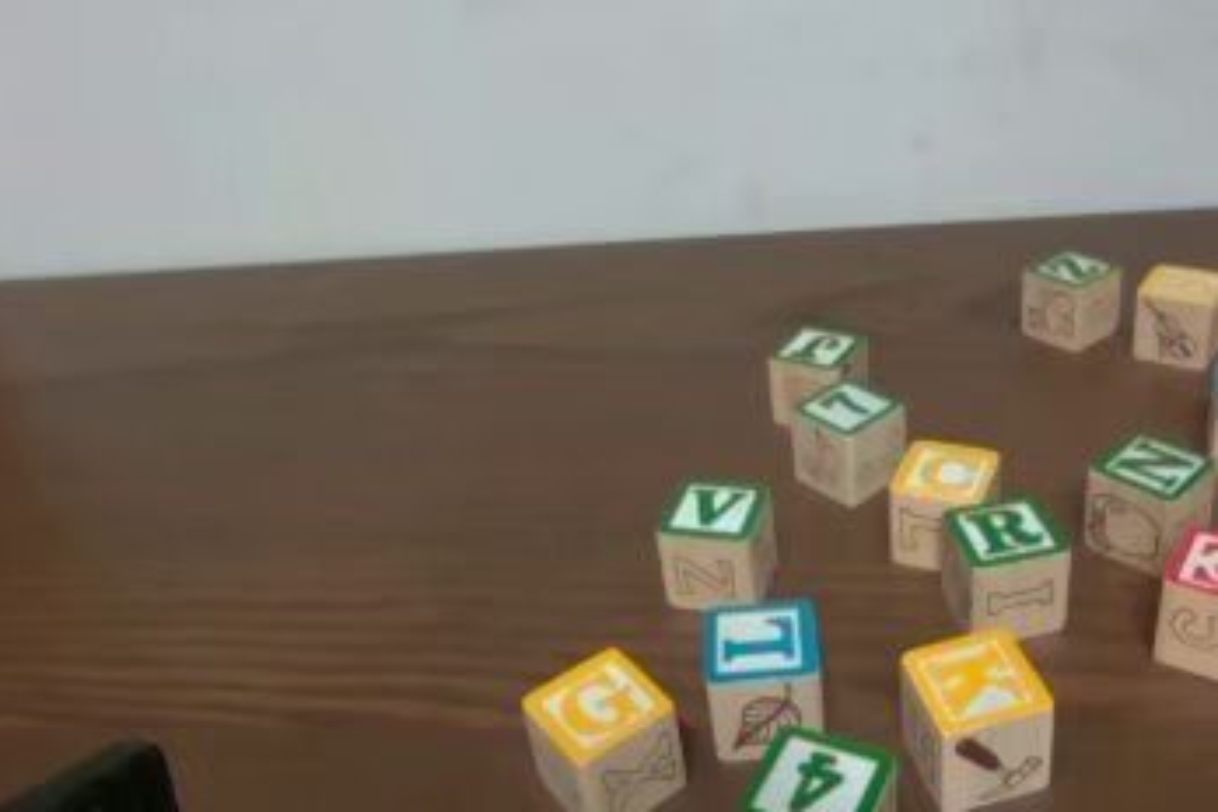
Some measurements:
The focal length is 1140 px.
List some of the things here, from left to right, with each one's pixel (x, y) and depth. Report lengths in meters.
- wooden alphabet block: [715, 540]; 0.346 m
- wooden alphabet block: [761, 663]; 0.298 m
- wooden alphabet block: [848, 439]; 0.386 m
- wooden alphabet block: [929, 481]; 0.360 m
- wooden alphabet block: [1006, 565]; 0.323 m
- wooden alphabet block: [1072, 299]; 0.468 m
- wooden alphabet block: [1149, 491]; 0.344 m

